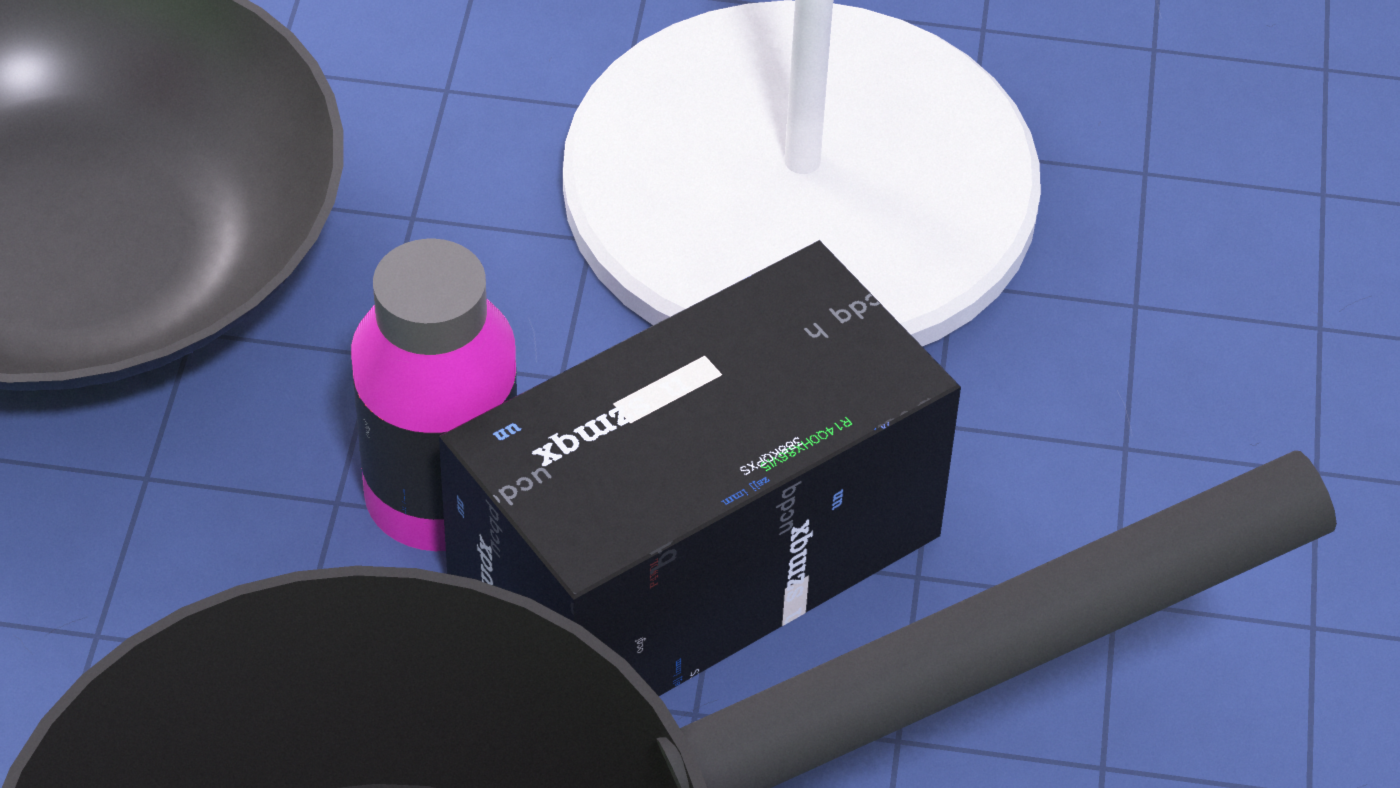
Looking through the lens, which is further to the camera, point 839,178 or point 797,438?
point 839,178

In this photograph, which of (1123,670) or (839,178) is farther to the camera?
(839,178)

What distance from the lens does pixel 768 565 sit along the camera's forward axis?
2.858ft

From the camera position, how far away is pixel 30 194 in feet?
3.252

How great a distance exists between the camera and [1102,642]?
900 mm

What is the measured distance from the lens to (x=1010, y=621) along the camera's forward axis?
0.770 meters

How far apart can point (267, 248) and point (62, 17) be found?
11.2 cm

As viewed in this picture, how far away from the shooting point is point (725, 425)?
2.813 ft

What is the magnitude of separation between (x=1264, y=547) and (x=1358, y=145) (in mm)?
281

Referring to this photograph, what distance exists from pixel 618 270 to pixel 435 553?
110mm

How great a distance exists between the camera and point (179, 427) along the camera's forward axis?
3.084 ft

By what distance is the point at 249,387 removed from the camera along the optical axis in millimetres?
950

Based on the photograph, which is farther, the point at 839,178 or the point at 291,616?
the point at 839,178

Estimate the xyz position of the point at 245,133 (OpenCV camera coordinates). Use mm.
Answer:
(-140, -80, 995)

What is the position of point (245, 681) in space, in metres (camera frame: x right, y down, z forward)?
(-0.115, 0.072, 0.812)

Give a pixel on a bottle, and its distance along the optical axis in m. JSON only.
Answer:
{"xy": [424, 379], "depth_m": 0.862}

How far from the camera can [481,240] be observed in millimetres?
989

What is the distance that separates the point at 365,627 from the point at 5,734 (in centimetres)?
12.7
